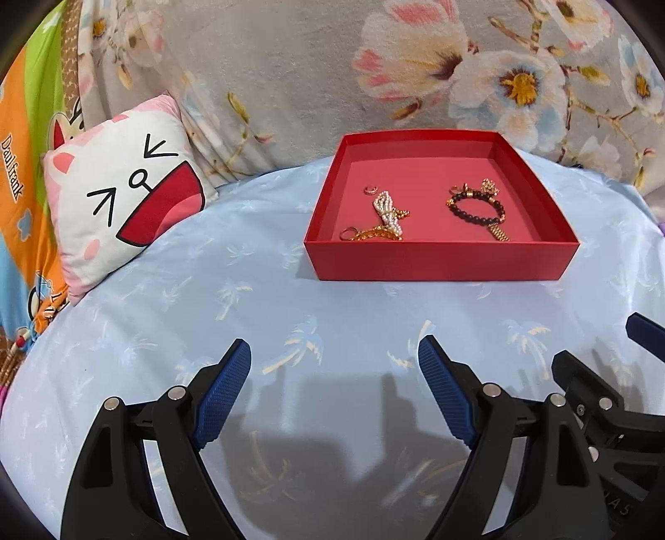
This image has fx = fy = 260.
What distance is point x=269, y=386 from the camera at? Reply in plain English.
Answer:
Somewhere near 0.155 m.
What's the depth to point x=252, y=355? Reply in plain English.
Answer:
Point x=252, y=355 sits about 0.178 m away.
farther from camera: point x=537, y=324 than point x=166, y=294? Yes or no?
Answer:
No.
